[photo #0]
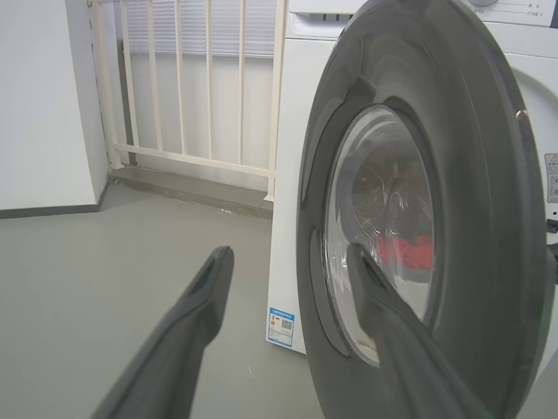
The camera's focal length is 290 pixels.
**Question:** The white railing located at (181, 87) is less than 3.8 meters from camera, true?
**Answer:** Yes

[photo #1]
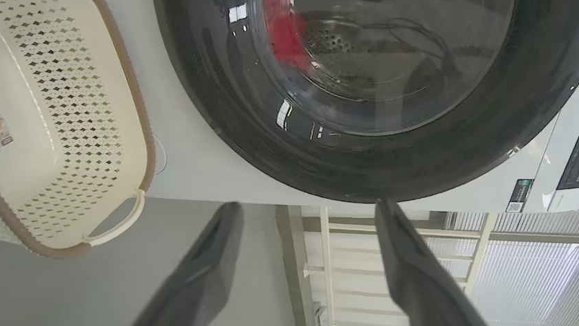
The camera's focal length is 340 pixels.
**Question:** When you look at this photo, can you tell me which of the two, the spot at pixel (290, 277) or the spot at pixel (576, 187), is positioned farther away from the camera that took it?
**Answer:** The spot at pixel (290, 277)

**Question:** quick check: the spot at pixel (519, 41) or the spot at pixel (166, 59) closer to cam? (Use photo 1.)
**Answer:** The spot at pixel (519, 41)

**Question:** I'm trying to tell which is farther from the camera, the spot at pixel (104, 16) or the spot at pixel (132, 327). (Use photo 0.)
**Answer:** The spot at pixel (104, 16)

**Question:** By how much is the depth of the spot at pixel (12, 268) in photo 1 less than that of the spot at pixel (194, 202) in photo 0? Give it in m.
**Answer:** 1.32 meters

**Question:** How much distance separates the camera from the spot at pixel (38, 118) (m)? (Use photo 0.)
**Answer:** 1.37 meters

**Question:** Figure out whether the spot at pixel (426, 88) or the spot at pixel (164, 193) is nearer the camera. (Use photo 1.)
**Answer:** The spot at pixel (426, 88)

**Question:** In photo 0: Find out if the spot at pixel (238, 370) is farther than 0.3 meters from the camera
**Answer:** Yes

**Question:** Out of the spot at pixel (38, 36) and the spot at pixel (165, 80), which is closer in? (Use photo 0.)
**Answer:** The spot at pixel (38, 36)

